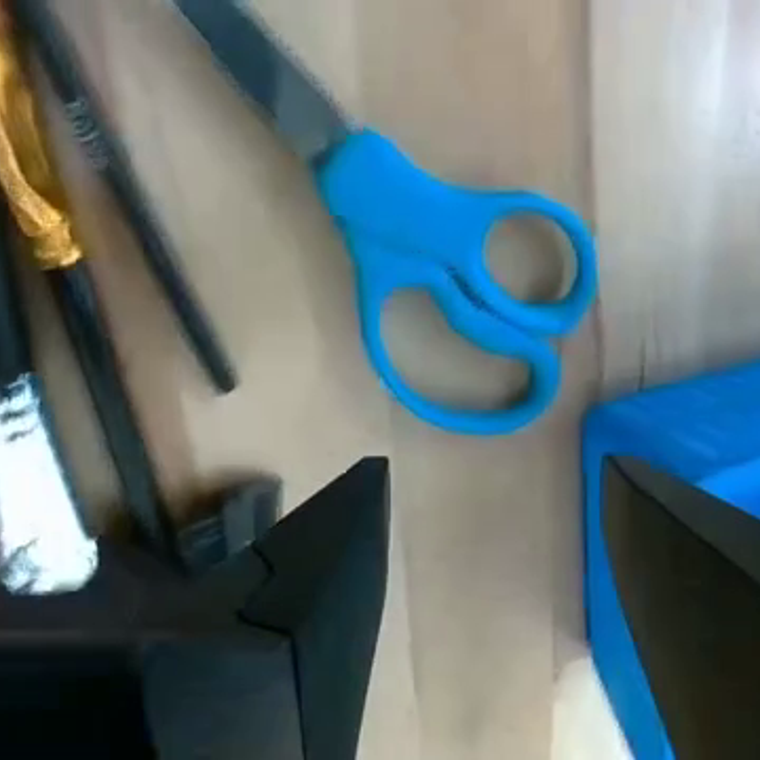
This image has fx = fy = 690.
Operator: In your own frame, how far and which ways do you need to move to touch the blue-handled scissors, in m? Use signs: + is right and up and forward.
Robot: -0.017, +0.036, +0.046
